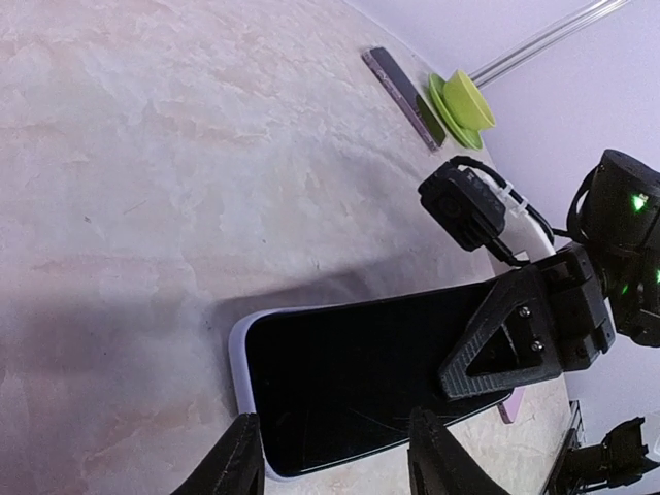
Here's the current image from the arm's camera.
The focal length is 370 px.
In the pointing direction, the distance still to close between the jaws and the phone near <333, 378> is five centimetres.
